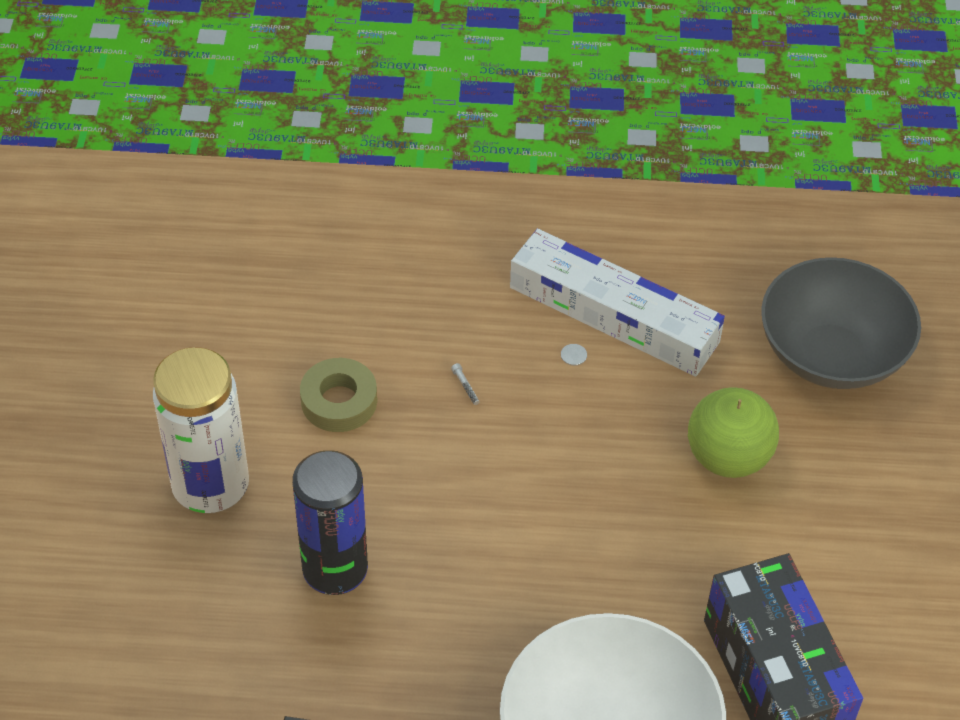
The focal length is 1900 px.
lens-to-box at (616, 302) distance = 1.66 m
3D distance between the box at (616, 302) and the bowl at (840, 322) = 0.21 m
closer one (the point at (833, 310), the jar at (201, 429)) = the jar at (201, 429)
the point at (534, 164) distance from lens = 2.66 m
